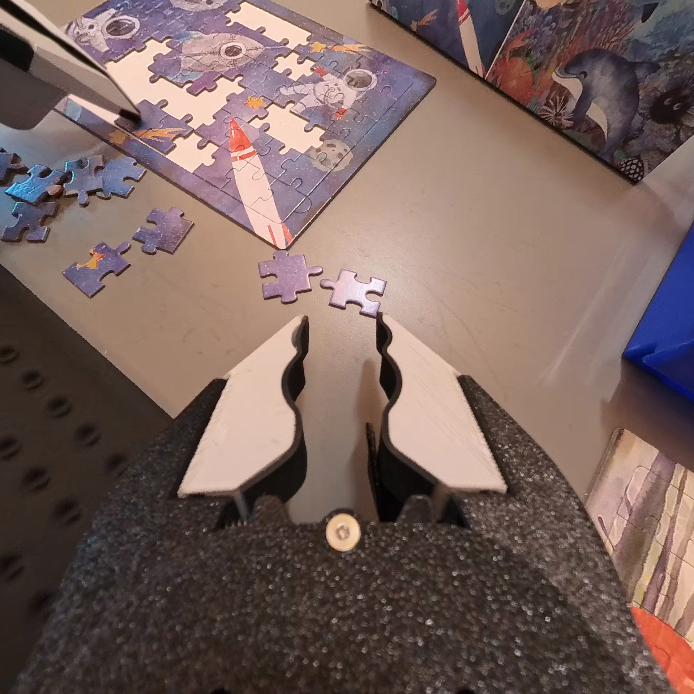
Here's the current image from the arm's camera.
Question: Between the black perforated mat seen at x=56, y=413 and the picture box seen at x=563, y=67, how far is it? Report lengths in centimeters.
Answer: 39.1 cm.

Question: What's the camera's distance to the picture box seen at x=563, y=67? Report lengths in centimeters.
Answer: 21.6 cm.

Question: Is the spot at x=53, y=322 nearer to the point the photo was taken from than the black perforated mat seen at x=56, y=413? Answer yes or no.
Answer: No.

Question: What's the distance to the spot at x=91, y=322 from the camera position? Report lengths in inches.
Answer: 6.9 in.

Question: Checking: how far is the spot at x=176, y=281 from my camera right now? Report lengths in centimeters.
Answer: 18.7 cm.

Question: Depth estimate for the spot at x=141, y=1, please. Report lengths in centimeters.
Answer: 27.3 cm.

